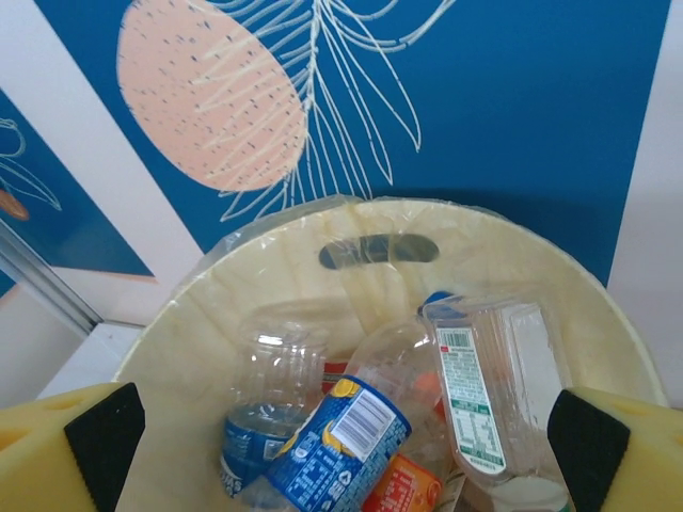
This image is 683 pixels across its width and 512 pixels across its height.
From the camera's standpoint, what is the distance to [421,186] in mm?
326

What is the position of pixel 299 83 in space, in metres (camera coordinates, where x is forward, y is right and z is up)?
(0.298, -0.029, 0.123)

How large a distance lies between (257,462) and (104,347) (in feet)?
1.831

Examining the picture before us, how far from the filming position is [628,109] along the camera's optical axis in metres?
0.238

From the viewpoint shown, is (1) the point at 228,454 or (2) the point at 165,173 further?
(2) the point at 165,173

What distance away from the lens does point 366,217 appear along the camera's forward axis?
0.290 metres

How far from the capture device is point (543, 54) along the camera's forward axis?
0.233 m

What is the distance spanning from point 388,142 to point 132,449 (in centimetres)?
26.3

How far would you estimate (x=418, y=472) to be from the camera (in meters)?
0.267

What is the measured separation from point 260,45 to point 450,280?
0.212 metres

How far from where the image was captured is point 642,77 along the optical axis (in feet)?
0.737

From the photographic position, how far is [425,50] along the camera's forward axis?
0.253m

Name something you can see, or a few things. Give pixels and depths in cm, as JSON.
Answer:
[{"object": "blue-labelled bottle", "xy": [333, 448], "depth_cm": 23.4}, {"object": "bin", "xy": [267, 277], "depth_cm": 30.4}]

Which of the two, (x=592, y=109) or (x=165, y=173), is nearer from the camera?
(x=592, y=109)

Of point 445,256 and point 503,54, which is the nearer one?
point 503,54

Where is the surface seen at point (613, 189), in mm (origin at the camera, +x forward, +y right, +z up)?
(275, 181, 44)

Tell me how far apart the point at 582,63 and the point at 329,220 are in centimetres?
17.5

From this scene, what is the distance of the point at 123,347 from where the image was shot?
0.691 metres
